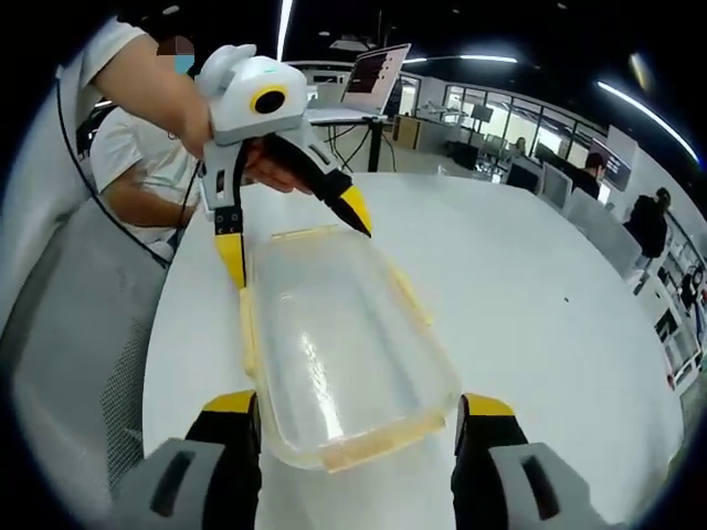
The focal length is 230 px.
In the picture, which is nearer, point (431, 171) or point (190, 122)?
point (190, 122)

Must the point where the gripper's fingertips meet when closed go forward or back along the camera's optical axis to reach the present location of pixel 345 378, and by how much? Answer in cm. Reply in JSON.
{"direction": "forward", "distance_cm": 2.7}

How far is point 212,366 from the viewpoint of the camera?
174mm

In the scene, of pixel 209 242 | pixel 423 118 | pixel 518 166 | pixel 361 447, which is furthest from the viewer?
pixel 423 118

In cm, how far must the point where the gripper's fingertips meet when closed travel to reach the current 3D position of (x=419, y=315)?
5.7

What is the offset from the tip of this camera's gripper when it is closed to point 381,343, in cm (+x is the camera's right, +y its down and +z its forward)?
(0.9, -0.7, 4.7)

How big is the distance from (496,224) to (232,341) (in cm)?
51.4

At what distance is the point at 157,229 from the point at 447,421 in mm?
749

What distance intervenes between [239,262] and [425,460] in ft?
0.679

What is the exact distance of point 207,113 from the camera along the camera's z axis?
133 mm

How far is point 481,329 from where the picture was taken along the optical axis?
0.229 metres

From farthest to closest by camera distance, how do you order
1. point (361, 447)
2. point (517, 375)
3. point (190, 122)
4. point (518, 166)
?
point (518, 166) > point (517, 375) > point (190, 122) > point (361, 447)

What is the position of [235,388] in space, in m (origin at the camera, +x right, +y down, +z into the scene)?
(-0.101, 0.091, 0.164)

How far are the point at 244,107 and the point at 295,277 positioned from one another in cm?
15.3

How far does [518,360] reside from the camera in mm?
200

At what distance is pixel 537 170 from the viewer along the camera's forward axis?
2.575 metres

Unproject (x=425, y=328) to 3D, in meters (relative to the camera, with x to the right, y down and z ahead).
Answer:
(0.050, 0.034, 0.158)

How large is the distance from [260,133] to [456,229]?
1.145 feet

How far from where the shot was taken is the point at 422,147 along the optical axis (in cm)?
393.3

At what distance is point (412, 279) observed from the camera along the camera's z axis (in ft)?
0.909

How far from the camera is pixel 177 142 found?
0.486 meters

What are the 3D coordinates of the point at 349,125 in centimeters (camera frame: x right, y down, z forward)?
(-1.3, -39.3, 49.1)

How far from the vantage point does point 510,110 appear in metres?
3.061

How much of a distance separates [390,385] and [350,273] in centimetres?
11.0

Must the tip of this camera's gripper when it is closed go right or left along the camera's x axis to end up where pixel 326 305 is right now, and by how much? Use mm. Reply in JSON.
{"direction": "left", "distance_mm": 36}

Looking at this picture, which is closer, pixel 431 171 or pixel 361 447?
pixel 361 447

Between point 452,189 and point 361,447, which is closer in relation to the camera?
point 361,447
